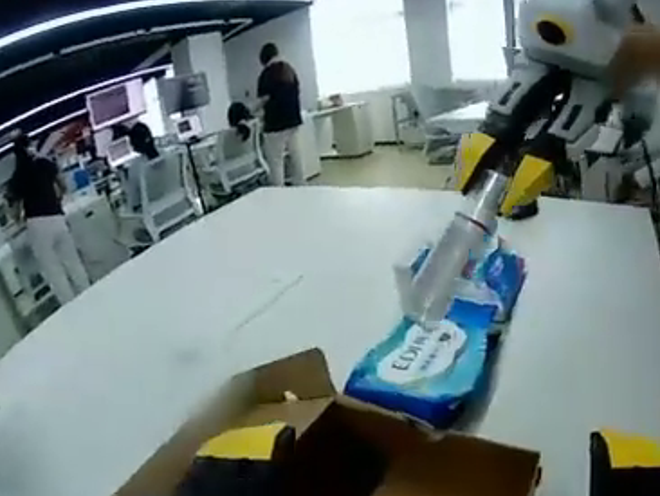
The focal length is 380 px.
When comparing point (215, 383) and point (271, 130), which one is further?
point (271, 130)

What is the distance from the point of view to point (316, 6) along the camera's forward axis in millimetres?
4610

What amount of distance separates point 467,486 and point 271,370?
19.5cm

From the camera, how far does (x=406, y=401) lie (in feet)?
0.981

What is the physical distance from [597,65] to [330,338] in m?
0.418

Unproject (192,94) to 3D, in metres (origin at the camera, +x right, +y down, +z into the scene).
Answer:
(-1.423, -1.430, 3.323)

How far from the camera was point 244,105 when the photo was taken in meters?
2.906

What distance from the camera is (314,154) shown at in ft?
13.297

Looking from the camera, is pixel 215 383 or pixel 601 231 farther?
pixel 601 231

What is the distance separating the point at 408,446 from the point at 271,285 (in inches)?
17.20

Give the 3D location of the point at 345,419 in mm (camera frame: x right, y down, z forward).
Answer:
(6, 128, 268)

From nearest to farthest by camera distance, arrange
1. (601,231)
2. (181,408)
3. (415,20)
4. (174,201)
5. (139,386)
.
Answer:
1. (181,408)
2. (139,386)
3. (601,231)
4. (174,201)
5. (415,20)

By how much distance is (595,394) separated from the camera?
28.0 cm

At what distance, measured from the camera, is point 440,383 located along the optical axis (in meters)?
0.315

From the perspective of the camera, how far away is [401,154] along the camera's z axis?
14.560ft

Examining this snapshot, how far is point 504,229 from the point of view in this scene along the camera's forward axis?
639mm

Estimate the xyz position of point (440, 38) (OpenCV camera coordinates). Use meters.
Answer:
(1.154, -2.505, 3.901)

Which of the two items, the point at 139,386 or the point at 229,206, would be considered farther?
the point at 229,206

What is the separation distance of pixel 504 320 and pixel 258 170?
3052mm

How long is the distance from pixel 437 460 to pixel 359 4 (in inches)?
206.61

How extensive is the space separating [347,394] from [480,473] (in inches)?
5.94

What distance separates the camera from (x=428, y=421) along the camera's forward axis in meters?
0.284

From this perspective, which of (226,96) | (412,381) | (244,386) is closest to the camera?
(412,381)
